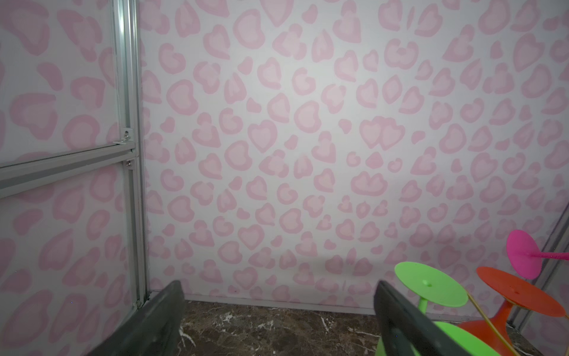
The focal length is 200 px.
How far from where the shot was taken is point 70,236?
0.359 m

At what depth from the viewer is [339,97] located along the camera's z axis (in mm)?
487

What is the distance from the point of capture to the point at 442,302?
227mm

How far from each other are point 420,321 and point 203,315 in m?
0.599

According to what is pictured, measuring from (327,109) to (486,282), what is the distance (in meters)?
0.398

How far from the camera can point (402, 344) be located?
3.08 inches

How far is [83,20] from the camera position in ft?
1.104

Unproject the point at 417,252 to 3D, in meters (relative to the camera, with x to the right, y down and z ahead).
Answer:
(0.425, 0.209, 0.601)

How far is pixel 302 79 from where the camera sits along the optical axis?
472 millimetres

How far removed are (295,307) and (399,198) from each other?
1.385ft

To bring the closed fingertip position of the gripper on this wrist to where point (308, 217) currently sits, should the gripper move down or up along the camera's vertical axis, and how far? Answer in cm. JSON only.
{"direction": "down", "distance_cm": 5.4}

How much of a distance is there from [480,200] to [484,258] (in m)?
0.189

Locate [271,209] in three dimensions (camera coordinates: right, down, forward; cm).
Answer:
(-1.4, 8.1, 54.7)

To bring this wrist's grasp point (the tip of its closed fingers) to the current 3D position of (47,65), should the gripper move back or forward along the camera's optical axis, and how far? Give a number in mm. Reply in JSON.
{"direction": "forward", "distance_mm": 197}

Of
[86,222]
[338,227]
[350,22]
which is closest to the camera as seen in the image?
[86,222]

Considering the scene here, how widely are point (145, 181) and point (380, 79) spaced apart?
0.630m

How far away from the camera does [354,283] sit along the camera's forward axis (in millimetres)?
620

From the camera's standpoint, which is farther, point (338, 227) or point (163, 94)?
point (338, 227)

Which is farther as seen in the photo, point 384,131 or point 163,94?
point 384,131

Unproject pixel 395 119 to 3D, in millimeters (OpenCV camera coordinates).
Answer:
(303, -140, 506)

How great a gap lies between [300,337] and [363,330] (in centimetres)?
18.4

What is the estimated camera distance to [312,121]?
0.497 meters

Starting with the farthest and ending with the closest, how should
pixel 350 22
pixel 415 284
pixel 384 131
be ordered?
pixel 384 131 > pixel 350 22 > pixel 415 284

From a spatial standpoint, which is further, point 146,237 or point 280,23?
point 146,237

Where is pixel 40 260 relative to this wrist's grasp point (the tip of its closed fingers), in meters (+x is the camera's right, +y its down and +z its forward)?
(-0.375, 0.071, 0.221)

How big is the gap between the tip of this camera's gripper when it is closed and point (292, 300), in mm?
615

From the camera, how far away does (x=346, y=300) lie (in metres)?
0.635
